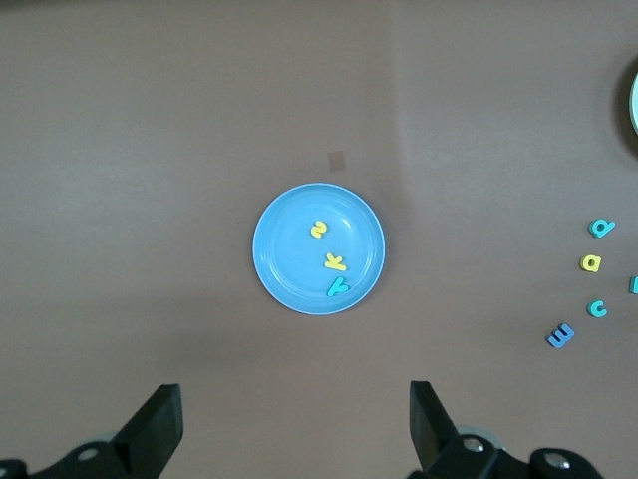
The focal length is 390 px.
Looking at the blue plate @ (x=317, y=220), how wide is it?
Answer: 7.7 inches.
